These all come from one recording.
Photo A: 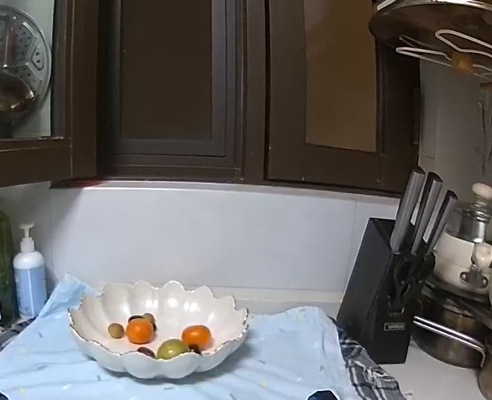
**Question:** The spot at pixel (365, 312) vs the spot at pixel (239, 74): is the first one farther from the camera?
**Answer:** no

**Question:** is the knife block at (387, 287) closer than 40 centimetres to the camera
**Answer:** no

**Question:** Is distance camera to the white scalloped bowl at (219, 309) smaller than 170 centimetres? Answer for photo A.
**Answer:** yes

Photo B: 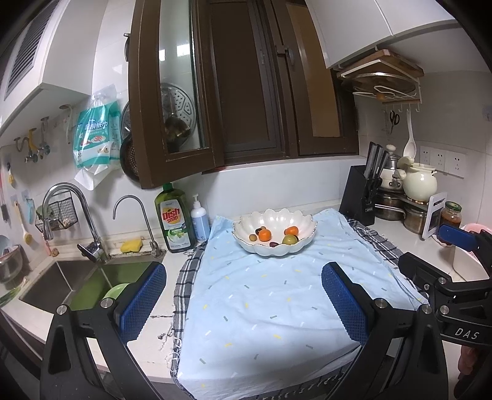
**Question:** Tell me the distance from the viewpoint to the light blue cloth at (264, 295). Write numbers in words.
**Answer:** forty-two centimetres

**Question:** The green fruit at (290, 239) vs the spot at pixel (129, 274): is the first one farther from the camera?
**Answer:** no

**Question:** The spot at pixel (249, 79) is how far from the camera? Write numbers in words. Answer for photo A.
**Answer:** seventy-eight centimetres

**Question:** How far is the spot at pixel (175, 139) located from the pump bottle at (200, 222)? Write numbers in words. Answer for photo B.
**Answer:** thirty-one centimetres

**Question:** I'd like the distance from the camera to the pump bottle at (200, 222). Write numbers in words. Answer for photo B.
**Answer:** sixty-seven centimetres

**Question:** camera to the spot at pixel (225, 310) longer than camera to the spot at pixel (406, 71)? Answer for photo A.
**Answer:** no

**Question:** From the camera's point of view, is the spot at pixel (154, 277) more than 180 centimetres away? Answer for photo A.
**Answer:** no

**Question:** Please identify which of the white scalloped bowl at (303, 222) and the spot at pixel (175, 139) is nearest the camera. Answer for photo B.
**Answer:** the spot at pixel (175, 139)

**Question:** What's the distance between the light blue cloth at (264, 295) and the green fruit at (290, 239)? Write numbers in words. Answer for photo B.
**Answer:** twenty-one centimetres

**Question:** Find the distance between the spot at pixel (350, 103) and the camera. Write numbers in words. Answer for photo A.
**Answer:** eighty-three centimetres

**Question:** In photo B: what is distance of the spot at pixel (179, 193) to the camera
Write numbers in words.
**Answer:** sixty-two centimetres

